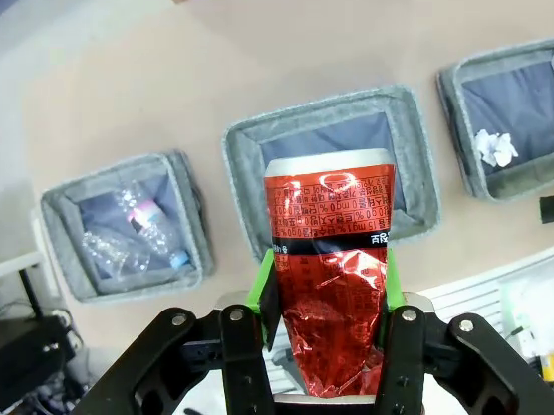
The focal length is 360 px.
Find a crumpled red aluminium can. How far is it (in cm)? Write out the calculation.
Pixel: (330, 267)
Opposite edges: (278, 281), (386, 269)
Apparent span = √((386 - 278)² + (281 - 269)²) = 109 px
Real span ≈ 3.9 cm
Distance = focal length × real span / apparent span = 360 × 3.9 / 109 = 12.9 cm
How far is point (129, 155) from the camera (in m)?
0.592
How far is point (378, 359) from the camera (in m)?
0.131
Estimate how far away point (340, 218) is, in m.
0.118
